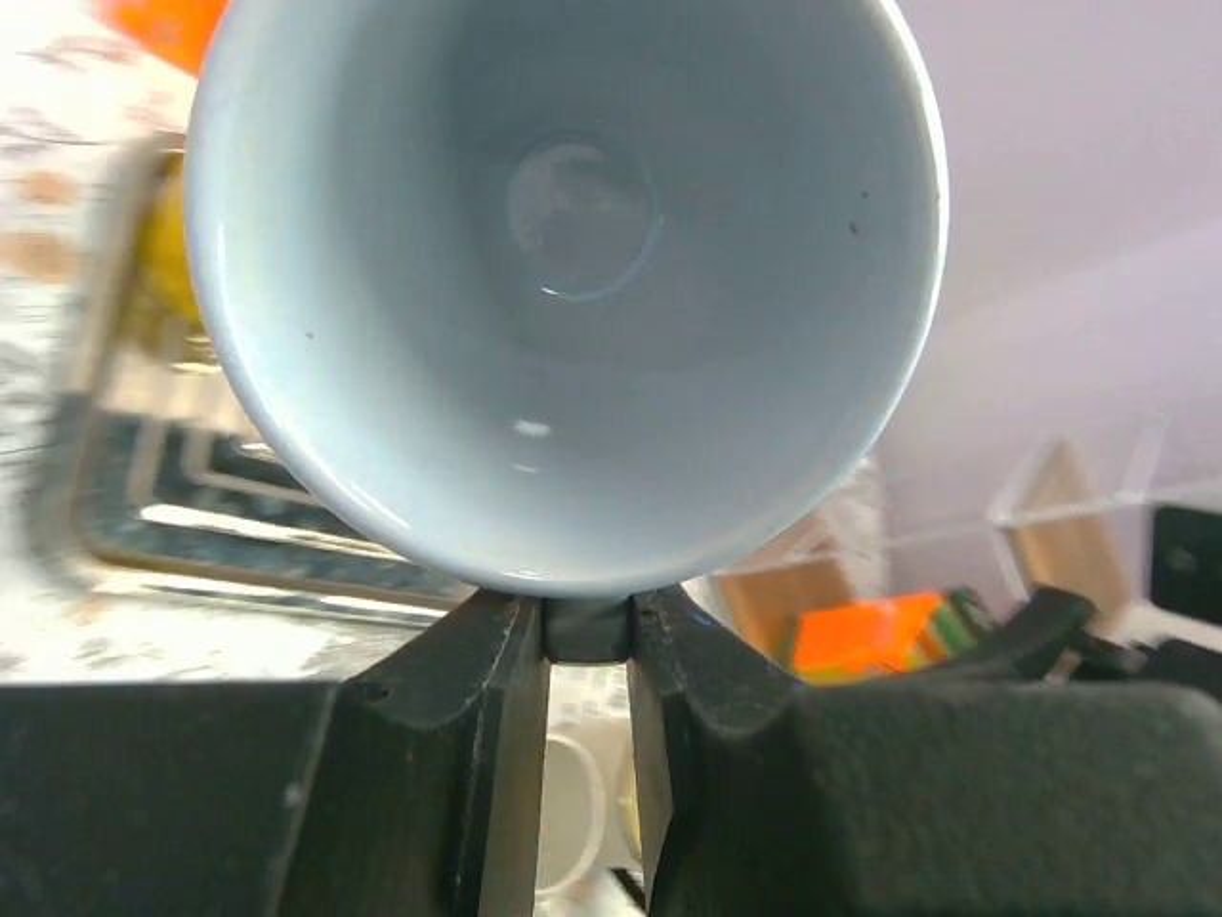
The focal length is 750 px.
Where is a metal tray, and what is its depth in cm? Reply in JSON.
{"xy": [159, 497], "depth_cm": 37.6}
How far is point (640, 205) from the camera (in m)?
0.15
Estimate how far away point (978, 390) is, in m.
0.87
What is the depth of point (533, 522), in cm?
10.8
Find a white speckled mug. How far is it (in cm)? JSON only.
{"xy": [566, 281], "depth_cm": 15.7}
